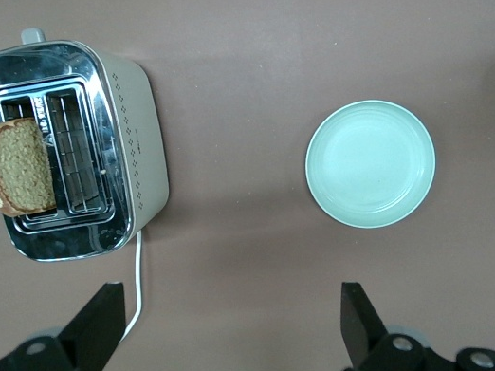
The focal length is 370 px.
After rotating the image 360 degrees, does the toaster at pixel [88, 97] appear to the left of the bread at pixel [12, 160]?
no
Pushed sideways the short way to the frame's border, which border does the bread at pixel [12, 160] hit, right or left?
left
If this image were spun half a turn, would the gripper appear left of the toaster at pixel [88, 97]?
yes
